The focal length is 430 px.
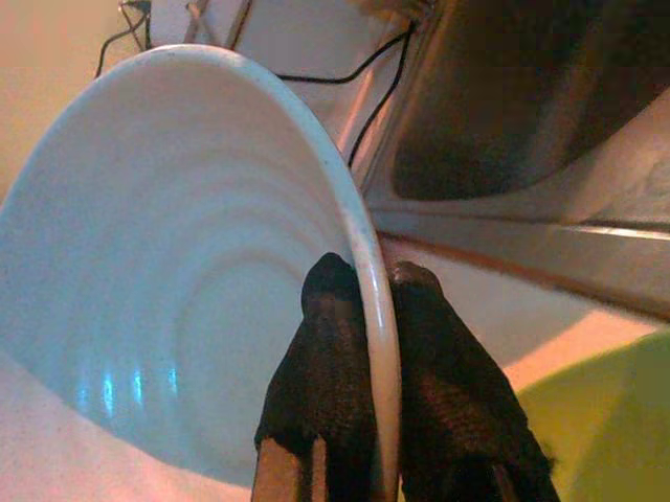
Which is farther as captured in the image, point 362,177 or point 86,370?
point 362,177

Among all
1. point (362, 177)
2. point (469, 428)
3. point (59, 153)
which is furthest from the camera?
point (362, 177)

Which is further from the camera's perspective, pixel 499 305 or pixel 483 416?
pixel 499 305

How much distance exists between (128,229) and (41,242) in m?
0.03

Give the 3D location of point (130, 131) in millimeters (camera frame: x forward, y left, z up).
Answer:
(133, 65, 39)

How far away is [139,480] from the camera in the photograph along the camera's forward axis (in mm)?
149

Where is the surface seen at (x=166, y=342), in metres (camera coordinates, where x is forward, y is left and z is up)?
(0.162, 0.065, -0.034)

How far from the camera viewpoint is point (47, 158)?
0.453ft

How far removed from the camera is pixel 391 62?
0.51m

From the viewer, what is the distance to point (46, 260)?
15.6 centimetres

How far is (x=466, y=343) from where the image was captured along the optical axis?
0.220ft

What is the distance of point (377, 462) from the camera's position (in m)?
0.06

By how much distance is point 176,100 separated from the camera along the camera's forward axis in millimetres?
117

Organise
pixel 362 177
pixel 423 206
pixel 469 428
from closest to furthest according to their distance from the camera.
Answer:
pixel 469 428 → pixel 423 206 → pixel 362 177

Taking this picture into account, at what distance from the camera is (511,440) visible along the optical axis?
2.24 inches

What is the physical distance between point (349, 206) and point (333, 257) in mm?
16

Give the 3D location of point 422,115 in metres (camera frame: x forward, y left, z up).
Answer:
(0.447, -0.088, 0.146)

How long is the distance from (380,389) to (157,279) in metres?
0.12

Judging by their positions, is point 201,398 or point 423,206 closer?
point 201,398

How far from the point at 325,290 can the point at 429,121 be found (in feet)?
1.34

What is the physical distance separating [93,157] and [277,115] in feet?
0.29

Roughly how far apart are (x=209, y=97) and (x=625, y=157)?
0.441 ft

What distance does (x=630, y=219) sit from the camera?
0.13 m
